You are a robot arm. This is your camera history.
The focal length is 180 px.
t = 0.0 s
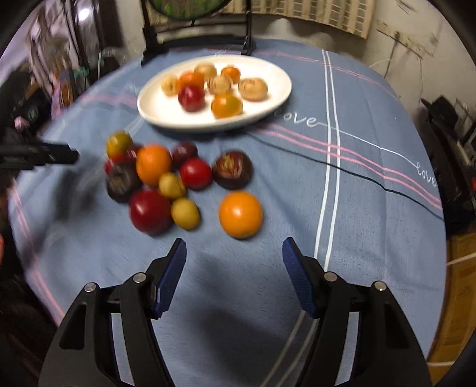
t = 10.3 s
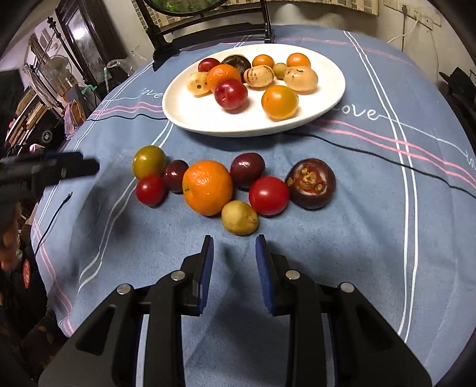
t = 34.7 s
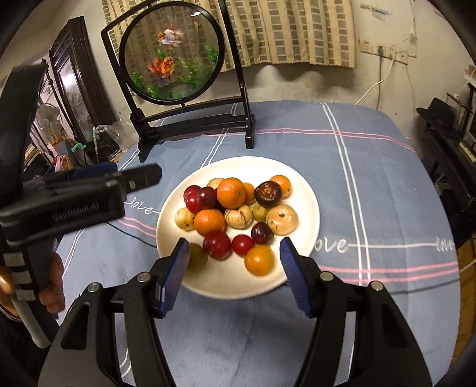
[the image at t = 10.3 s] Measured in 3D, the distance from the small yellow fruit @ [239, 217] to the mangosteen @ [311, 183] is 6.0 centimetres.
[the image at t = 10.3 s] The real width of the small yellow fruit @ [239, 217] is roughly 2.9 centimetres.
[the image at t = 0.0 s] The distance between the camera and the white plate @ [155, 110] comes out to 25.4 centimetres.
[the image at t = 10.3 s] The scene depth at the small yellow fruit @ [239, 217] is 12.9 centimetres.
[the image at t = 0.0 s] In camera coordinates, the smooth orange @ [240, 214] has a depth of 14.1 centimetres.
